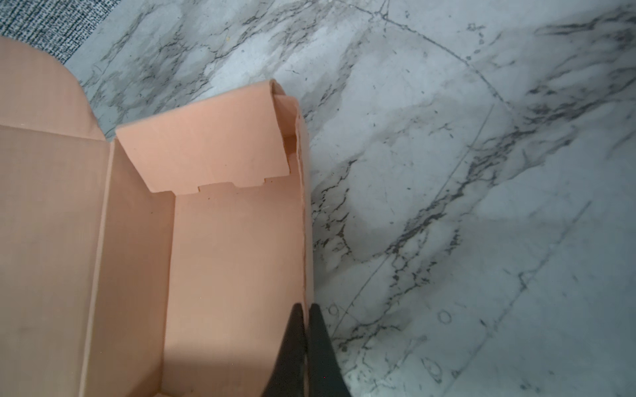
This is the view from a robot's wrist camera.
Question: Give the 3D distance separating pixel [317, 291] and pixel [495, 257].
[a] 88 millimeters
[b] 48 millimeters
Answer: a

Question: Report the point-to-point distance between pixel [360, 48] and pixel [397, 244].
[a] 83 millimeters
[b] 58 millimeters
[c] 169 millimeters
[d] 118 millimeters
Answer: d

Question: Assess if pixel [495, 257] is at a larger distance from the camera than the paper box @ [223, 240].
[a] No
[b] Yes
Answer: a

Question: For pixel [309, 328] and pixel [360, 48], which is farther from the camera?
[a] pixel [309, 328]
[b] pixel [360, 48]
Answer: b

